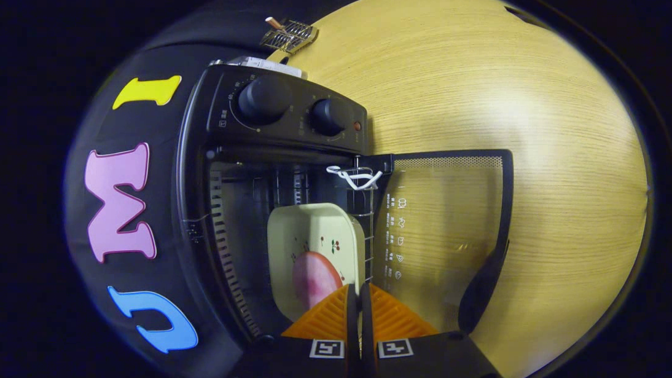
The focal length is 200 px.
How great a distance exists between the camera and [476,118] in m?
0.154

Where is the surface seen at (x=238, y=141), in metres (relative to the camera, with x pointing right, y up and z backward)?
(-0.062, 0.035, -0.114)

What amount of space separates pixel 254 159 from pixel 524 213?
0.777 ft

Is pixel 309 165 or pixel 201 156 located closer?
pixel 201 156

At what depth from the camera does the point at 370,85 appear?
23.8cm

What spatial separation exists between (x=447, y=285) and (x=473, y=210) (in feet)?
0.333

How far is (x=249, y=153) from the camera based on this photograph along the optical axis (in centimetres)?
12.4

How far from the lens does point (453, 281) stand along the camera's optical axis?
16.9 centimetres

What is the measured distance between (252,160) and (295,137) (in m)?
0.037

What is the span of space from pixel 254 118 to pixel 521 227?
0.247 meters

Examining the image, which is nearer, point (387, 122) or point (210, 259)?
point (210, 259)

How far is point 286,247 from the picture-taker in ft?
0.715

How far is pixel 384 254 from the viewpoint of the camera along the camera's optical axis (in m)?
0.228

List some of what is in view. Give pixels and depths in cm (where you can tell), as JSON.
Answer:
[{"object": "tray", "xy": [316, 246], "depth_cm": 18.9}, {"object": "open toaster oven", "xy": [277, 181]}]

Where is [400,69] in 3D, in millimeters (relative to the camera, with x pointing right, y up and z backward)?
(75, 179, -206)

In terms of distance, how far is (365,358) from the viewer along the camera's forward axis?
0.052 m

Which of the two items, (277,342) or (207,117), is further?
(207,117)

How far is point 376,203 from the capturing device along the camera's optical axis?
0.207 meters
